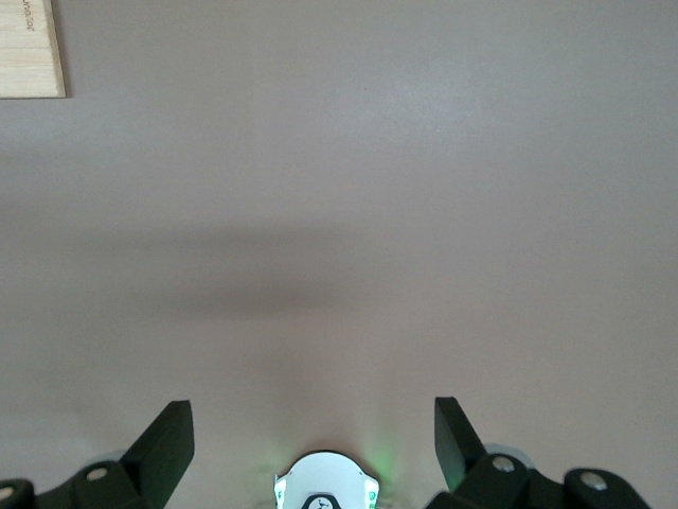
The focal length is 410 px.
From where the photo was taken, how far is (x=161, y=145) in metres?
0.613

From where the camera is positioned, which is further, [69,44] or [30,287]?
[30,287]

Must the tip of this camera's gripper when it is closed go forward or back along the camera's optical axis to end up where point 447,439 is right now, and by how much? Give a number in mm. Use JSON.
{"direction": "back", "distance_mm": 32}

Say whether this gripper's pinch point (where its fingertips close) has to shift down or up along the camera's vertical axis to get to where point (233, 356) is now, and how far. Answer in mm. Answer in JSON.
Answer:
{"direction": "down", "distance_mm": 110}

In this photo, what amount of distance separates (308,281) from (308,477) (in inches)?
13.40

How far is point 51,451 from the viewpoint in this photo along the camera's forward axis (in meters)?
0.744

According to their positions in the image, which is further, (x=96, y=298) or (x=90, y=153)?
(x=96, y=298)

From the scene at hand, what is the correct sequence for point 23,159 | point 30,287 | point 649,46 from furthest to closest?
point 30,287 → point 23,159 → point 649,46

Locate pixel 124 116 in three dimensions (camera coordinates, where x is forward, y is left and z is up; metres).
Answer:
(0.606, 0.324, 0.209)

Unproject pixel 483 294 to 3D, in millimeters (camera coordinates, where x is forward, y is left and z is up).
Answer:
(650, -225, -60)

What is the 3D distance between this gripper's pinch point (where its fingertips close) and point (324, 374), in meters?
0.546

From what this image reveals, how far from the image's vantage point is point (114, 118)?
60.6 centimetres

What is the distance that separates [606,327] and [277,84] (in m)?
0.638

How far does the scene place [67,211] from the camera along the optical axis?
64.1 cm

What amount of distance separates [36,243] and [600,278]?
900mm

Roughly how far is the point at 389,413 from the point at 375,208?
0.353 m

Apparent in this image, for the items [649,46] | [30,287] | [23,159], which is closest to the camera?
[649,46]

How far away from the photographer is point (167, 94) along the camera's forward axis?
59.7 cm

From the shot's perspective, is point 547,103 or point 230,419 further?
point 230,419

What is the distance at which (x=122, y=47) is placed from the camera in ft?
1.917

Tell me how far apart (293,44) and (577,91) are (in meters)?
0.409

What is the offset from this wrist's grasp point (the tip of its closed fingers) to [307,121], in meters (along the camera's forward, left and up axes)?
(0.435, 0.039, 0.257)

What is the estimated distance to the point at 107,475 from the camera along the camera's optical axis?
0.103m

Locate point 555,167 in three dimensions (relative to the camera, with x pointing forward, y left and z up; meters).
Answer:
(0.603, -0.317, 0.132)

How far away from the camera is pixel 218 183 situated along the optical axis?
2.047ft

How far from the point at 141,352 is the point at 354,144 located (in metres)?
0.494

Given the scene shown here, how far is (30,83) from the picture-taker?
0.591 m
